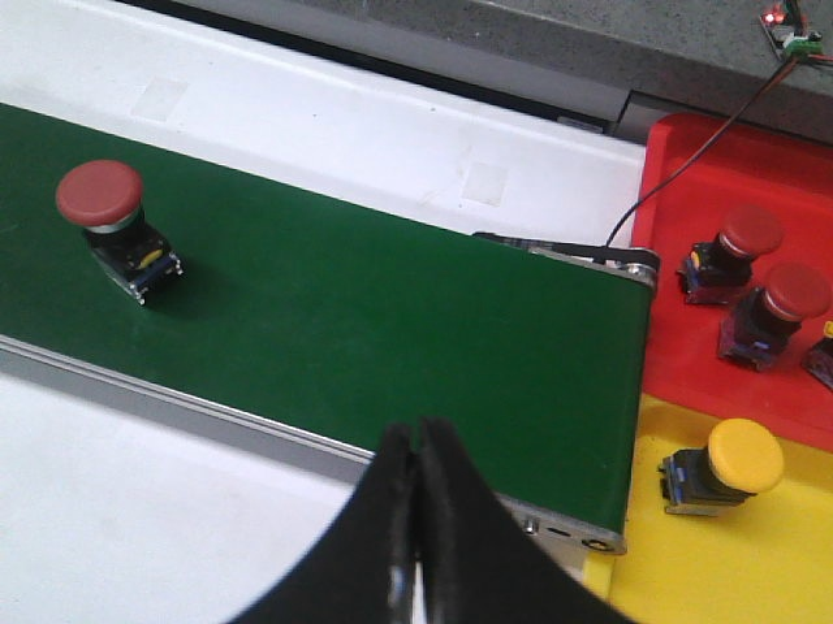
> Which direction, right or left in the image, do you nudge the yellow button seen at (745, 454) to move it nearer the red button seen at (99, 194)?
left
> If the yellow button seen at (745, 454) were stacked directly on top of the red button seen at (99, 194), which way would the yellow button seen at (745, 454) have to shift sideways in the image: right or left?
left
